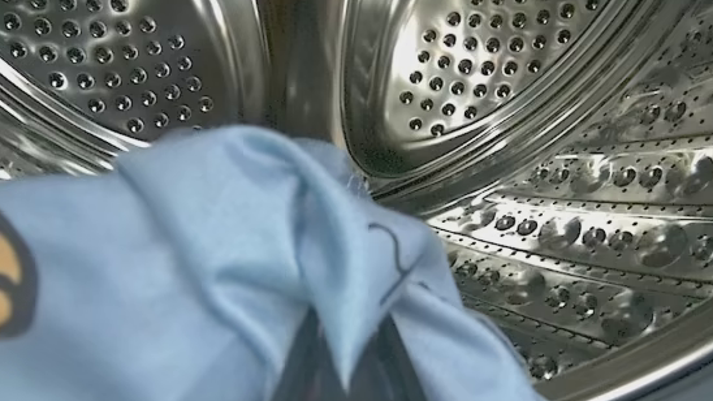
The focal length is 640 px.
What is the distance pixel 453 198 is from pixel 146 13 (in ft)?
0.739

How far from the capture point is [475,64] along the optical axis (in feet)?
1.321

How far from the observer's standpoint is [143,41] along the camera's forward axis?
37.1 centimetres

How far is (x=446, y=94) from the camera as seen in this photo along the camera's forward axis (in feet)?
1.356

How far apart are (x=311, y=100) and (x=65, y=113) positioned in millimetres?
152

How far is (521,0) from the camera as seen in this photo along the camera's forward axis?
0.380 meters

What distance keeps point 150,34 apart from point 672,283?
1.021 ft

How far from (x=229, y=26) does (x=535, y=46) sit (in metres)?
0.188

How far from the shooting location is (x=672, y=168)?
1.089 feet

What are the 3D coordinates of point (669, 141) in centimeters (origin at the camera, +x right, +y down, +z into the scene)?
(16.9, -3.2, 34.1)

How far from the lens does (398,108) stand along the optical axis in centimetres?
41.8

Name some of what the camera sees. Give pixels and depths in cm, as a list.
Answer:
- steel perforated drum (642, 14): 37.9 cm

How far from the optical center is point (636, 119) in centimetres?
36.3

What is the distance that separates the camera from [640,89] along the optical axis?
0.368m

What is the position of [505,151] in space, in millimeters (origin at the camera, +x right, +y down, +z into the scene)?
(98, -33, 422)
